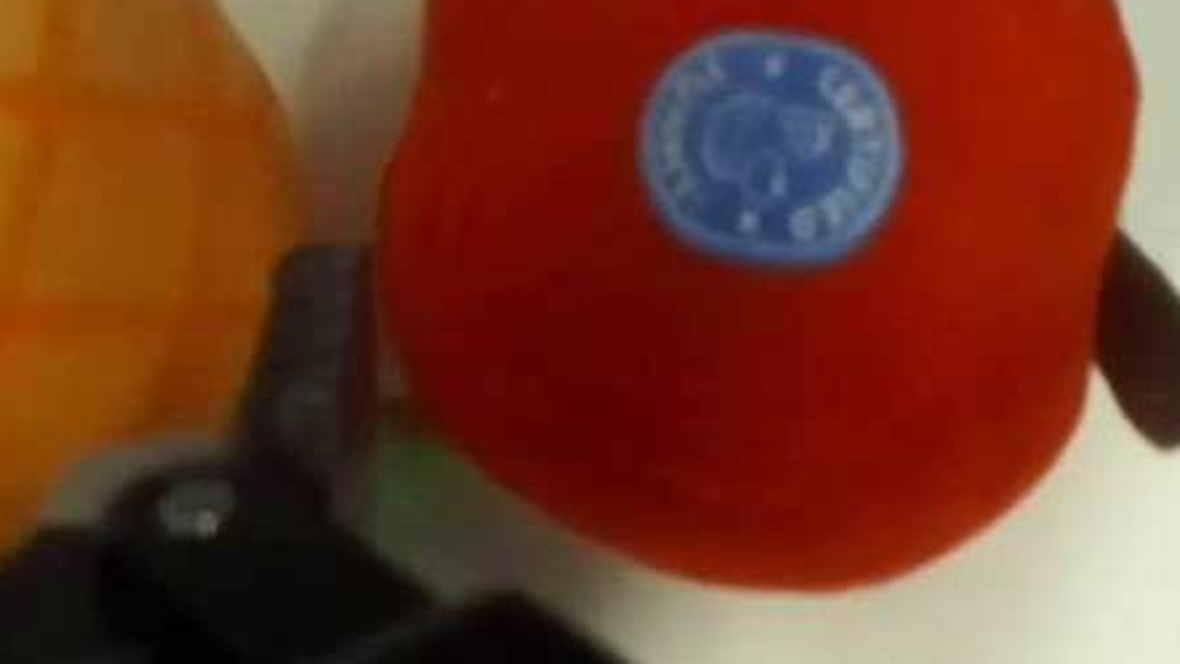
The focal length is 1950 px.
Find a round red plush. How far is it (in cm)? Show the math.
Location: (773, 420)
Edges: (409, 122), (1106, 251)
Apparent size = sqrt((1106 - 409)^2 + (251 - 122)^2) = 709 px
True size: about 6.5 cm
Depth = focal length * true size / apparent size = 1950 * 6.5 / 709 = 17.9 cm
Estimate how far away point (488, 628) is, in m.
0.097
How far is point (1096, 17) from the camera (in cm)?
18.0
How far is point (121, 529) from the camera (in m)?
0.113
